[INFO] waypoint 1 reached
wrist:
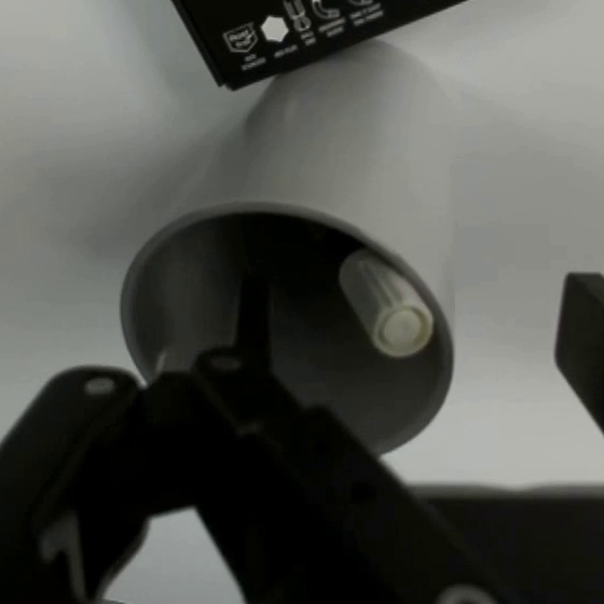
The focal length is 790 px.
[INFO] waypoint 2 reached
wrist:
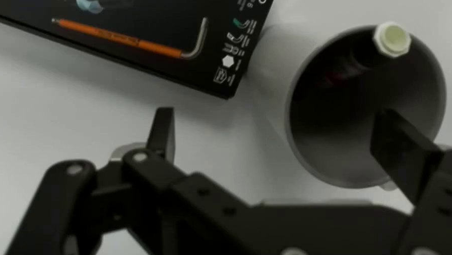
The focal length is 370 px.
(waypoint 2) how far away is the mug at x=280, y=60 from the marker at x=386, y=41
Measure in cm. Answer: 5.9 cm.
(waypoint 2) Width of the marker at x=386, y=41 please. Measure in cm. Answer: 1.5 cm.
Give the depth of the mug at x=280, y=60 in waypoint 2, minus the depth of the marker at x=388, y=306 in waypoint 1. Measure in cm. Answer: 3.9 cm.
